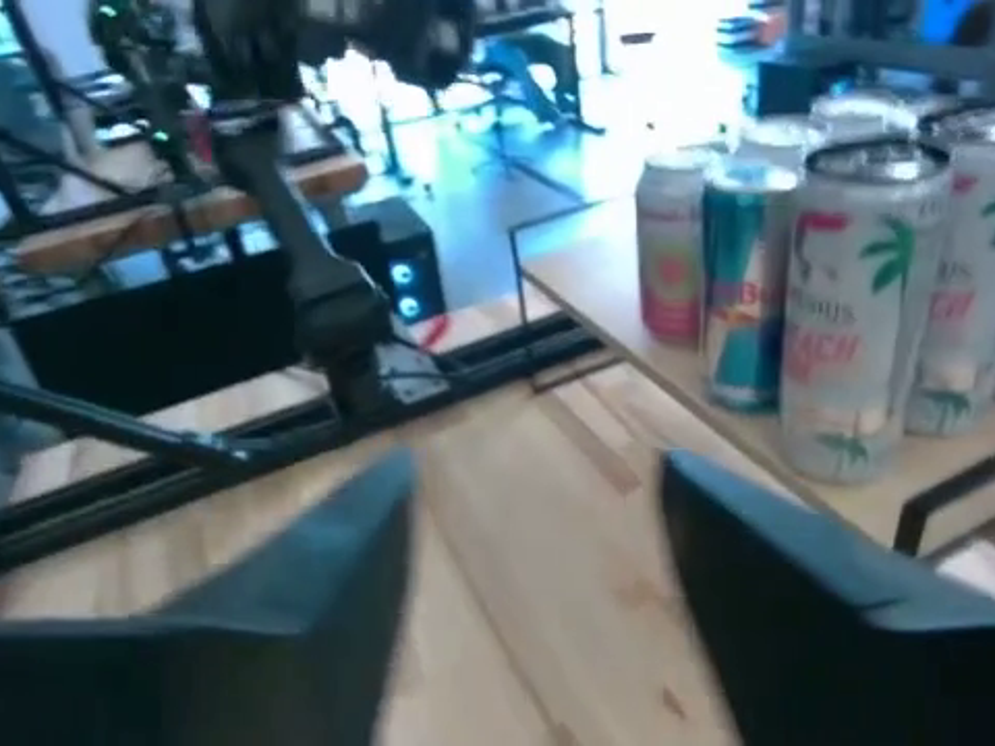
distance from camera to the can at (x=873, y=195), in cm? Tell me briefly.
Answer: It's 26 centimetres away.
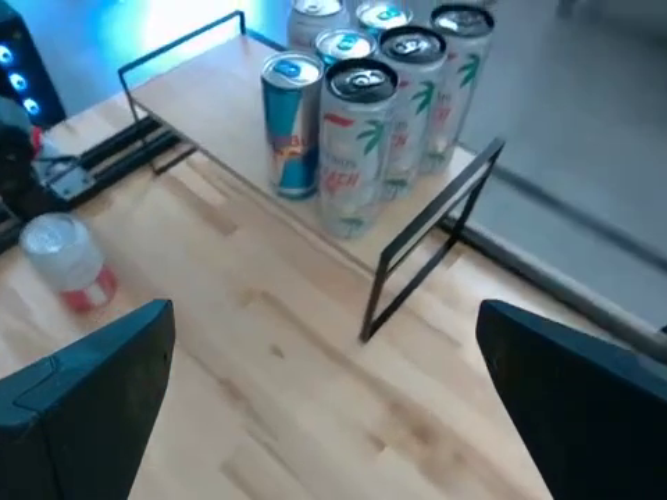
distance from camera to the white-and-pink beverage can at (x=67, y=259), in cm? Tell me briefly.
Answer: It's 47 centimetres away.
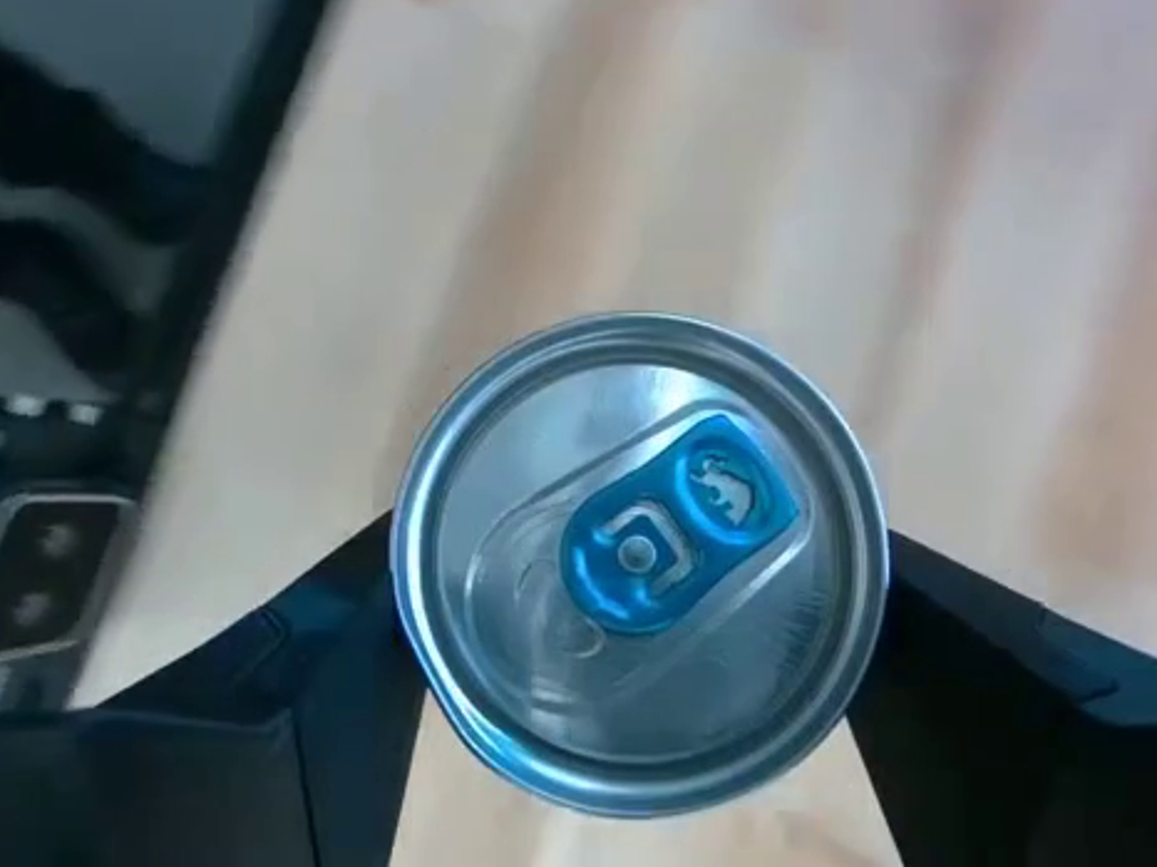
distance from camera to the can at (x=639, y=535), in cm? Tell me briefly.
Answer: It's 8 centimetres away.
